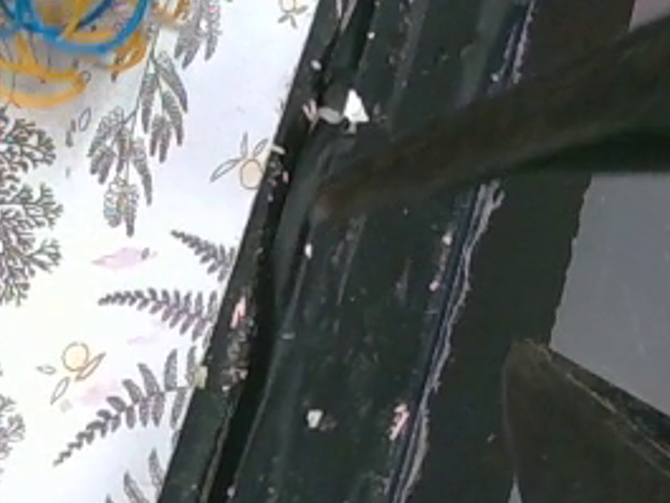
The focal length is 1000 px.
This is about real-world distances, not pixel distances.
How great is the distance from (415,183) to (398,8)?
0.220 meters

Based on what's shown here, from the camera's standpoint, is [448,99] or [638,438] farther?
[448,99]

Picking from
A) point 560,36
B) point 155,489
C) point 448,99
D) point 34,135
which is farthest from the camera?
point 560,36

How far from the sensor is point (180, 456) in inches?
10.98

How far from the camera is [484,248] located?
0.349 m

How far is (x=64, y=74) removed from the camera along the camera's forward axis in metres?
0.248

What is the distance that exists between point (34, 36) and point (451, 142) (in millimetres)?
162

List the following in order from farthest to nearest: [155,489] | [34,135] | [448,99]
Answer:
[448,99] → [155,489] → [34,135]

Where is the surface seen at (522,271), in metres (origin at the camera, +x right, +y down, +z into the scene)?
(0.066, 0.007, 0.362)

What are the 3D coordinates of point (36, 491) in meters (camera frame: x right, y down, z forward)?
(-0.077, 0.062, 0.250)

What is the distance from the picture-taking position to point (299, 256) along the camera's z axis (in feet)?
1.003

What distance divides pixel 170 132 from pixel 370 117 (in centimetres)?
7.6

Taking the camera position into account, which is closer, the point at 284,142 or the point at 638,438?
the point at 638,438

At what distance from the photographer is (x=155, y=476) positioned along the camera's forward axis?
272mm

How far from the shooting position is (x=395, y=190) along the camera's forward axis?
11.7cm

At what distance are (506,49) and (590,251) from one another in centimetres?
8.7

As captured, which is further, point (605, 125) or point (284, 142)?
point (284, 142)

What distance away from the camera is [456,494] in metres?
0.349

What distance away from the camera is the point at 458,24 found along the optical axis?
13.37 inches

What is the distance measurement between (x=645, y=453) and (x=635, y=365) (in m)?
0.324

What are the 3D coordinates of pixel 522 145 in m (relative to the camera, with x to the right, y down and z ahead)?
(0.020, -0.011, 0.109)

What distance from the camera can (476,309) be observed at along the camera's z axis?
1.145ft
